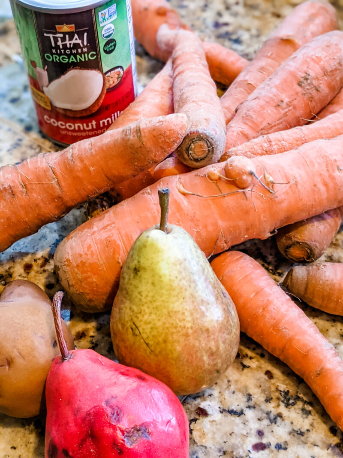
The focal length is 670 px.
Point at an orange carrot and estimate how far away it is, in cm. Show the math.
Location: (195, 98)
Endpoints: (180, 29), (209, 163)
Size in the image = sqrt((209 - 180)^2 + (163 - 29)^2) = 137 px
Actual size ≈ 8.9 cm
Distance = focal length * actual size / size in the image = 670 * 8.9 / 137 = 43.5 cm
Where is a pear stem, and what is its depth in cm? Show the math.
Location: (58, 325)
Endpoints: (55, 293), (64, 360)
Size in the image = sqrt((64 - 55)^2 + (360 - 293)^2) = 68 px
Actual size ≈ 3.5 cm
Distance = focal length * actual size / size in the image = 670 * 3.5 / 68 = 34.5 cm
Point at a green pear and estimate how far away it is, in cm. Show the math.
Location: (173, 311)
Endpoints: (158, 192), (193, 392)
Size in the image = sqrt((193 - 158)^2 + (392 - 192)^2) = 203 px
Actual size ≈ 10.7 cm
Distance = focal length * actual size / size in the image = 670 * 10.7 / 203 = 35.3 cm
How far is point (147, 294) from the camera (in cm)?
35.1
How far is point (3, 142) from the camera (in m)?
0.528
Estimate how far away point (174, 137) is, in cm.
38.2
